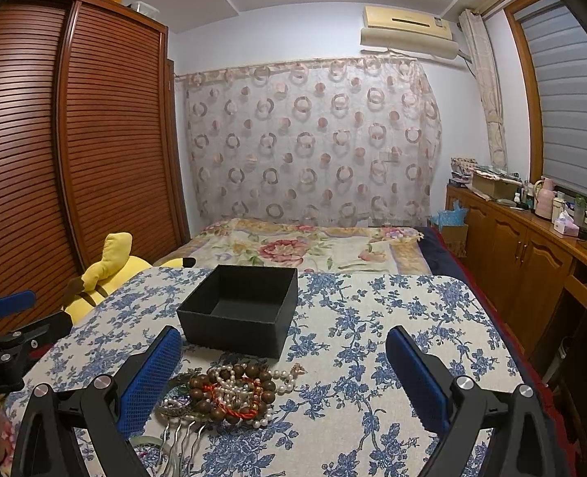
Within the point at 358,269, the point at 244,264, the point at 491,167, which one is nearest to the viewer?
the point at 358,269

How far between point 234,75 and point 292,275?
2.275 metres

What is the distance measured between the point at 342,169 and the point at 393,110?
711 millimetres

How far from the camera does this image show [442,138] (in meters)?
1.855

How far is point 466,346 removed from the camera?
0.823 ft

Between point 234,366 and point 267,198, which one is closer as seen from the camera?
point 234,366

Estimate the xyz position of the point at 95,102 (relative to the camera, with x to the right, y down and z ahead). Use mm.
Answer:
(-818, -603, 699)

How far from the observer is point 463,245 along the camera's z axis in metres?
1.627

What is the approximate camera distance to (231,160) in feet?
7.234

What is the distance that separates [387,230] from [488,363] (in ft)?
4.307

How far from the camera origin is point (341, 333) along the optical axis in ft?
1.010

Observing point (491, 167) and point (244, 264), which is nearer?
point (244, 264)

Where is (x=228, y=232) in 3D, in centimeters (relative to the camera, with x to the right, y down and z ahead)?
(-38.6, -4.0, 146.6)

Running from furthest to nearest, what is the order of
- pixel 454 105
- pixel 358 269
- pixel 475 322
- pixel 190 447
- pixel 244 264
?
1. pixel 454 105
2. pixel 244 264
3. pixel 358 269
4. pixel 475 322
5. pixel 190 447

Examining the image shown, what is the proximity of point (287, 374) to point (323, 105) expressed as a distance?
215.3 centimetres

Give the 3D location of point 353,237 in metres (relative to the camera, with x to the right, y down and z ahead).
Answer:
(0.346, -0.011, 1.420)

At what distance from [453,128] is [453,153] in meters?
0.228

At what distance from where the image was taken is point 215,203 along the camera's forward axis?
236.8 cm

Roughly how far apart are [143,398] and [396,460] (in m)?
0.208

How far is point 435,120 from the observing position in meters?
1.787

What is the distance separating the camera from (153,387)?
2.77 inches

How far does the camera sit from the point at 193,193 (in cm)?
236.0

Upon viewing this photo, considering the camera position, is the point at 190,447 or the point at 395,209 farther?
the point at 395,209
